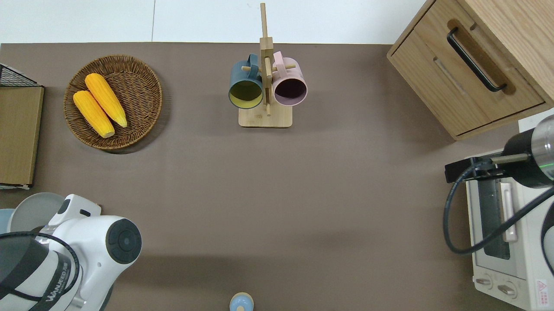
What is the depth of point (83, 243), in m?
0.466
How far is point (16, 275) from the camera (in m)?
0.369
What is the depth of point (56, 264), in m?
0.413
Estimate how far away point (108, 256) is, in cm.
45.2
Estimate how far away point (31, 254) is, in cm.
38.7
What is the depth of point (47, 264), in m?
0.402
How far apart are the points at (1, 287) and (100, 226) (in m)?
0.132
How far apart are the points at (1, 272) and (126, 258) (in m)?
0.147
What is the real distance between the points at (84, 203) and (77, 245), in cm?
13.3
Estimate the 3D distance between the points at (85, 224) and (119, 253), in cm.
8.3
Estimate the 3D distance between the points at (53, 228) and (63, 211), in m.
0.039
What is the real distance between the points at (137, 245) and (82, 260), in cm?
8.0
